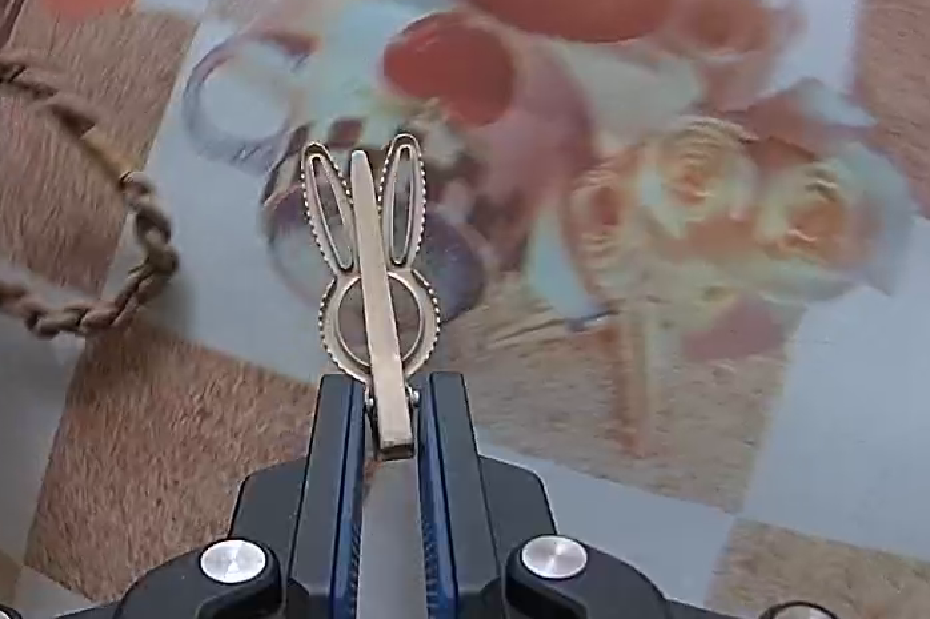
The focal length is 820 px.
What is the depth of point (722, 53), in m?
0.15
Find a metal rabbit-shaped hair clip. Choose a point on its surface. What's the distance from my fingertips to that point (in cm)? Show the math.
Where the fingertips would meet: pixel (390, 421), depth ≈ 12.9 cm
Metal rabbit-shaped hair clip: pixel (364, 228), depth ≈ 13.4 cm
Forward = object depth - fingertip depth = 13.4 - 12.9 = 0.5 cm
Right of the fingertips ≈ -0.4 cm
Down from the fingertips ≈ -3.1 cm
Straight-line distance = √(forward² + right² + down²) = √(0.5² + (-0.4)² + (-3.1)²) = 3.2 cm
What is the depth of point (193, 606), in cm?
7.2
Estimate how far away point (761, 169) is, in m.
0.14
